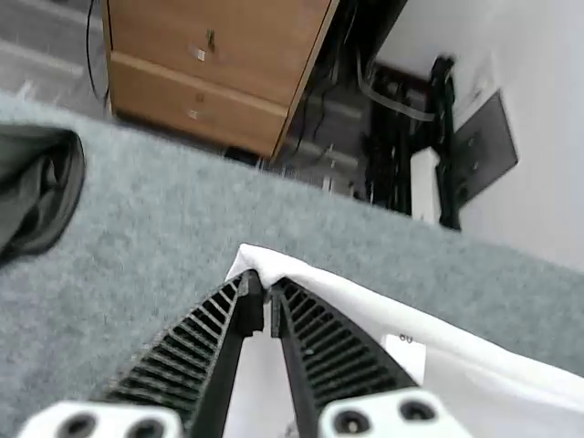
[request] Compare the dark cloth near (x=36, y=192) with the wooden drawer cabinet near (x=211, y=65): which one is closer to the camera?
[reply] Closer: the dark cloth
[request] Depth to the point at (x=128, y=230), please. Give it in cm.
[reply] Roughly 33.2 centimeters.
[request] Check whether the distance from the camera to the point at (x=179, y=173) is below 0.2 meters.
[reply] no
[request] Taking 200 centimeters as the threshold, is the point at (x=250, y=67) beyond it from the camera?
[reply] no
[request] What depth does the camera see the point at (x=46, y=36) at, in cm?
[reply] It's roughly 127.9 centimeters from the lens.
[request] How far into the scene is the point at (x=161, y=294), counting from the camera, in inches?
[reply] 12.4 inches, roughly.
